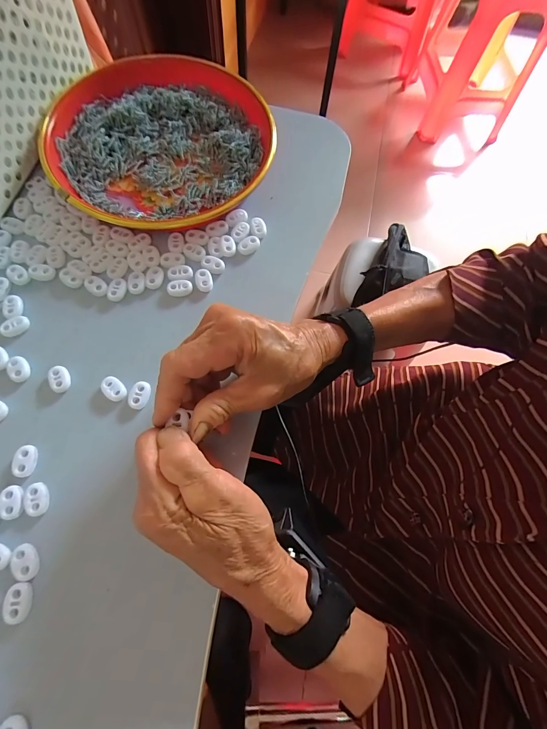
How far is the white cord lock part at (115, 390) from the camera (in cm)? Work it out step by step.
Endpoints: (103, 379), (123, 399)
Real size ≈ 2.3 cm
Size in pixels = sqrt((123 - 103)^2 + (399 - 379)^2) = 28 px
Focal length ≈ 330 px
Depth = focal length * real size / size in pixels = 330 * 2.3 / 28 = 27.1 cm
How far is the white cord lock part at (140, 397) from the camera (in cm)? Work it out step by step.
Endpoints: (146, 382), (132, 409)
Real size ≈ 2.4 cm
Size in pixels = sqrt((146 - 132)^2 + (409 - 382)^2) = 30 px
Depth = focal length * real size / size in pixels = 330 * 2.4 / 30 = 26.4 cm
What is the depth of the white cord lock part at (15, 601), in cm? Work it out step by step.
Endpoints: (19, 582), (14, 625)
Real size ≈ 2.7 cm
Size in pixels = sqrt((19 - 14)^2 + (625 - 582)^2) = 43 px
Depth = focal length * real size / size in pixels = 330 * 2.7 / 43 = 20.7 cm
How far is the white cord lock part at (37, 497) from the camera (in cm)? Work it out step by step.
Endpoints: (36, 482), (36, 517)
Real size ≈ 2.4 cm
Size in pixels = 517 - 482 = 35 px
Depth = focal length * real size / size in pixels = 330 * 2.4 / 35 = 22.6 cm
